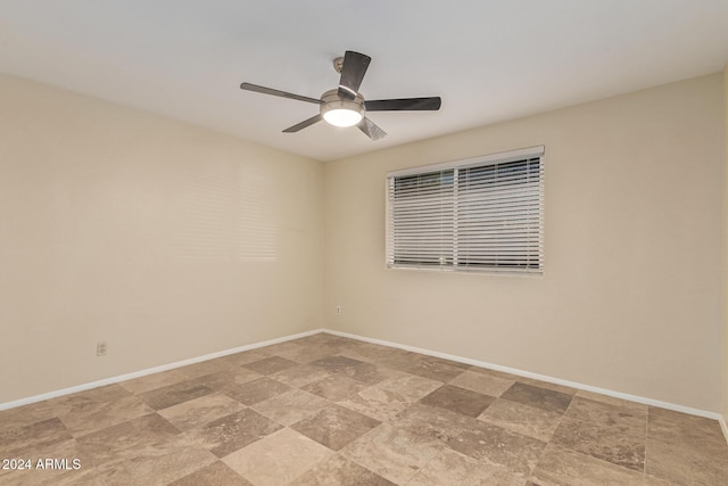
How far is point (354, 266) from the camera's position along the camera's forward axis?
5.09 m

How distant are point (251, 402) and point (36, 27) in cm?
296

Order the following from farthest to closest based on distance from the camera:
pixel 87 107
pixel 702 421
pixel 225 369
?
pixel 225 369, pixel 87 107, pixel 702 421

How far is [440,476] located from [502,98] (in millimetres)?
2941

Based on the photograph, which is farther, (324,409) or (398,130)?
(398,130)

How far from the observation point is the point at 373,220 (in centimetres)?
488

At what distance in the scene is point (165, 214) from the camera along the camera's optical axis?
3703mm

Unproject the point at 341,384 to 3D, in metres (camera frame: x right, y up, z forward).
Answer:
(-0.21, -1.32, 3.37)

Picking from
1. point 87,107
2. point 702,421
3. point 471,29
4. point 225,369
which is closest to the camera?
point 471,29

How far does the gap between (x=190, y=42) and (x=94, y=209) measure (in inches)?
72.6

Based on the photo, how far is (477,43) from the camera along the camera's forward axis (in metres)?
2.37

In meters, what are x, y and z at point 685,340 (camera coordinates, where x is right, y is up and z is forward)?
(2.51, -0.76, 2.80)

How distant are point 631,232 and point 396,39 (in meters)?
2.48

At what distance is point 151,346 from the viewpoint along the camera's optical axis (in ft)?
11.8

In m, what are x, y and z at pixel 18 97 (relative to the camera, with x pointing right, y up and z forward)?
(-2.74, 1.16, 2.85)

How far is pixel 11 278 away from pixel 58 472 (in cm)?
167

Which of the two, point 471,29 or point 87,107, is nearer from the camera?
point 471,29

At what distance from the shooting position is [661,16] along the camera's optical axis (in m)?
2.06

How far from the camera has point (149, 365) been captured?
3.58 m

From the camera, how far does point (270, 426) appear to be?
2559 mm

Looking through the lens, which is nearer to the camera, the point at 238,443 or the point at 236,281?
the point at 238,443

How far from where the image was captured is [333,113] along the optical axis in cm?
257

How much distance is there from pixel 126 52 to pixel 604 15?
10.1 ft
